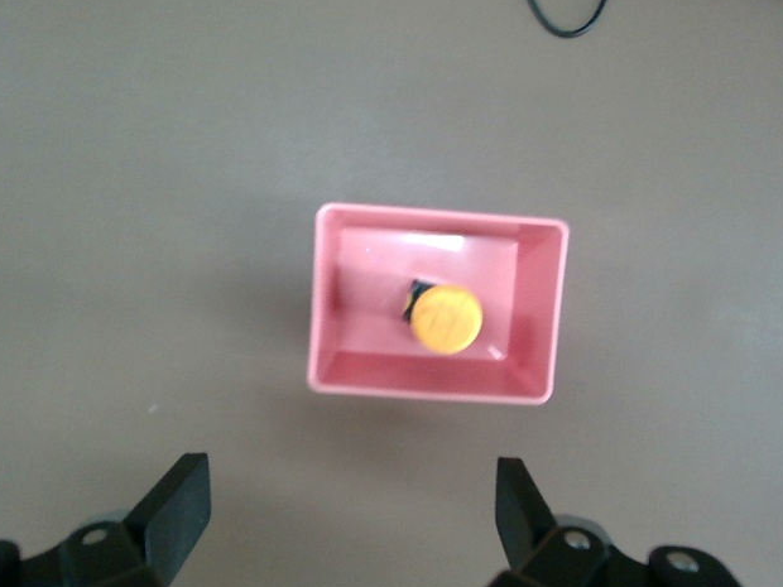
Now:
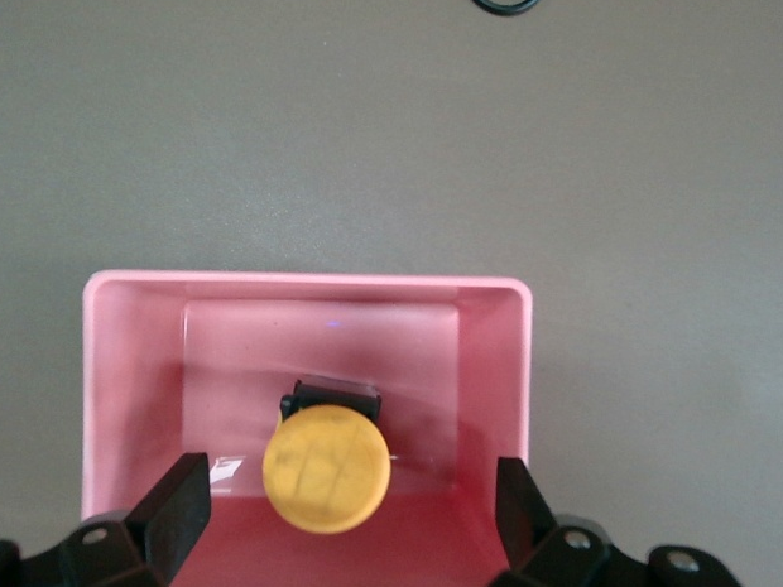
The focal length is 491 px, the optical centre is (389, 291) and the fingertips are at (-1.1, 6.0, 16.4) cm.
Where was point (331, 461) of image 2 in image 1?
[451, 313]
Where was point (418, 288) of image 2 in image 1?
[495, 223]
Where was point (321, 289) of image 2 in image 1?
[435, 221]
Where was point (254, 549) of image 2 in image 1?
[389, 374]
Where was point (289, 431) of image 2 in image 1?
[427, 297]
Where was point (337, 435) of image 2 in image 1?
[455, 299]
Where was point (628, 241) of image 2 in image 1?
[638, 202]
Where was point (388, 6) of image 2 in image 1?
[485, 29]
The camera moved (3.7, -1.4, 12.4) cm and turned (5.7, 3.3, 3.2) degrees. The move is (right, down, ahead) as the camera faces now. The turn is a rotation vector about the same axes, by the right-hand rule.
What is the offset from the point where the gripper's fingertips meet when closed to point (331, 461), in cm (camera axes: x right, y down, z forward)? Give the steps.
Match in image 1: (451, 313)
Lens distortion: small
With the camera's turn undone = (451, 313) rotated by (-5.7, -3.3, -3.2) degrees = (425, 359)
Parallax in y = 359 - 461 = -102 px
Pixels from centre = 359 - 291 = 68 px
Depth = (focal length * move down - pixels from centre * move ahead) / parallax = (491 * (-1.4) - 68 * 12.4) / (-102) = (-687.4 - 843.2) / (-102) = -1530.6 / (-102) = 15.0 cm
Right of the camera = (x - centre x) * depth / focal length = (331 - 389) * 15.0 / 491 = -1.8 cm
Down from the camera = (y - centre y) * depth / focal length = (461 - 291) * 15.0 / 491 = 5.2 cm
From the fingertips = (right, down, depth) - fingertips = (-1.8, 5.2, 15.0) - (-1.1, 6.0, 16.4) = (-0.7, -0.8, -1.4) cm
Between the fingers? yes
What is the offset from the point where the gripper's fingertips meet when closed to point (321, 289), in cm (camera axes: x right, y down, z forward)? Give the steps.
Match in image 1: (435, 221)
Lens distortion: small
With the camera's turn undone = (435, 221) rotated by (-5.7, -3.3, -3.2) degrees = (404, 269)
Parallax in x = 404 - 321 = 83 px
Pixels from centre = 404 - 389 = 15 px
Depth = (focal length * move right - pixels from centre * move ahead) / parallax = (491 * 3.7 - 15 * 12.4) / 83 = (1816.7 - 186) / 83 = 1630.7 / 83 = 19.6 cm
Right of the camera = (x - centre x) * depth / focal length = (321 - 389) * 19.6 / 491 = -2.7 cm
Down from the camera = (y - centre y) * depth / focal length = (289 - 291) * 19.6 / 491 = -0.1 cm
From the fingertips = (right, down, depth) - fingertips = (-2.7, -0.1, 19.6) - (-1.1, 6.0, 16.4) = (-1.6, -6.1, 3.2) cm
Between the fingers? no
